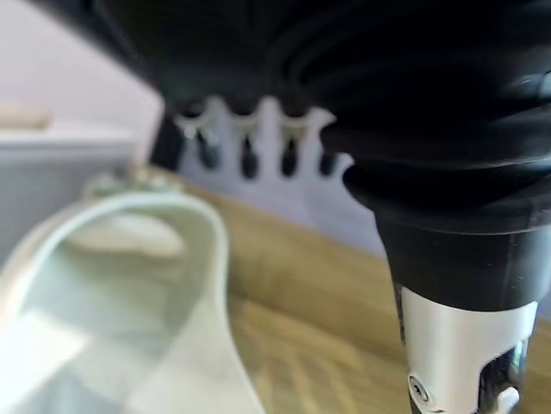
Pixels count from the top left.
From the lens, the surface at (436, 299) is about 0.093 m away.
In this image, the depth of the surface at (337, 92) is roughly 0.067 m.
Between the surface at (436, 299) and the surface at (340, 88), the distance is 0.076 m.
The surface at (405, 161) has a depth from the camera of 0.065 m.
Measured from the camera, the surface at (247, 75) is 0.080 m away.
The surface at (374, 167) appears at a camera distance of 0.079 m.
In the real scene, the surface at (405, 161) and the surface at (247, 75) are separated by 0.052 m, point to point.
